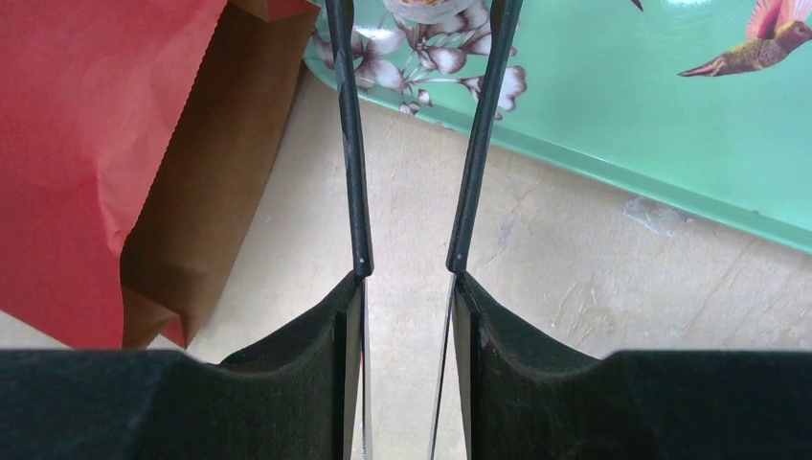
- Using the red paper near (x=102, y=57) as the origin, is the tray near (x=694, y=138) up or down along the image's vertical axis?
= down
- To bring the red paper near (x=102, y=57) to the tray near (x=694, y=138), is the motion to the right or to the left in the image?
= right
